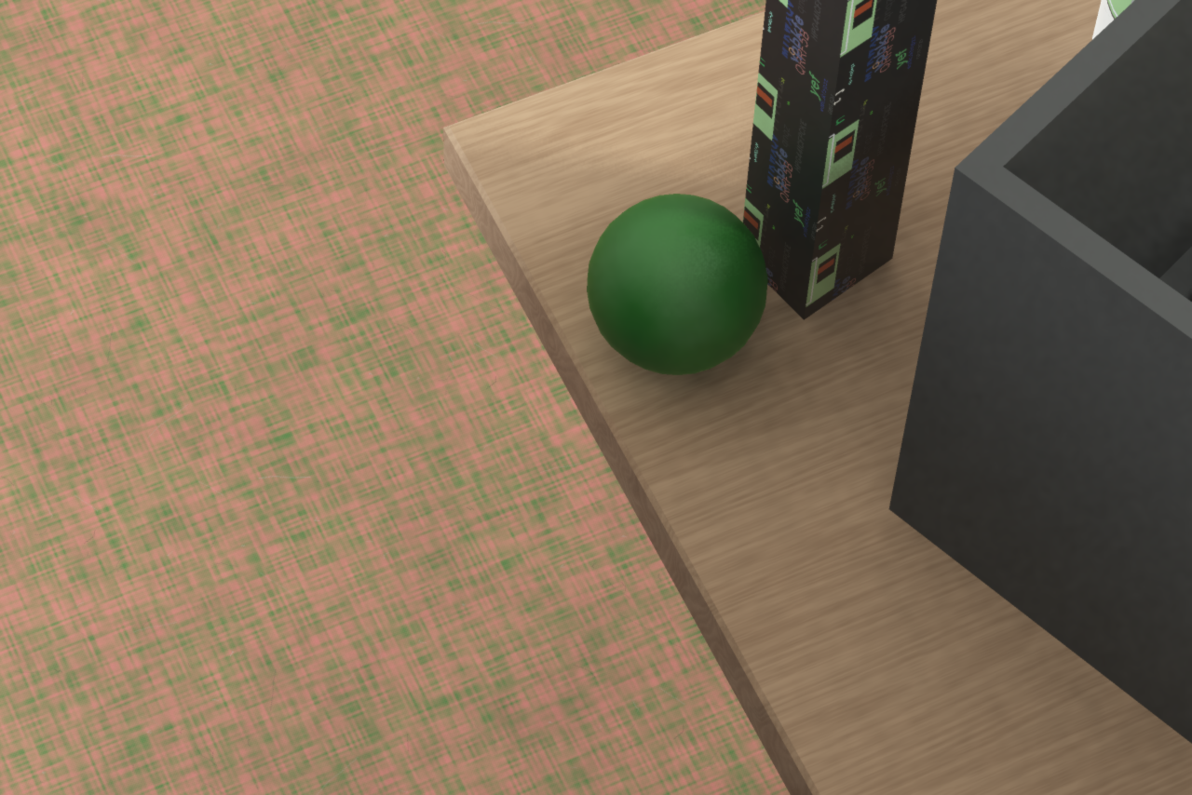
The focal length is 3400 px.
(1) Tell me the distance between the spot at (1031, 404) and the ball @ (677, 284). (in centimeters) Number only.
Solution: 16
(2) What's farther from the viewpoint: the spot at (166, 154) or the ball @ (677, 284)?
Solution: spot at (166, 154)
(3) Tell me the distance from the viewpoint to the spot at (1153, 59). (in centimeters) Number only.
Solution: 116
(4) What's the z-distance of the spot at (560, 390) from the camera, in centimeters? Number only.
Solution: 220
(5) What's the range from the camera to the spot at (1091, 627), in centimeters? Number only.
Solution: 123
(6) is the spot at (1135, 194) closer than 210 cm to the camera
Yes or no?
Solution: Yes
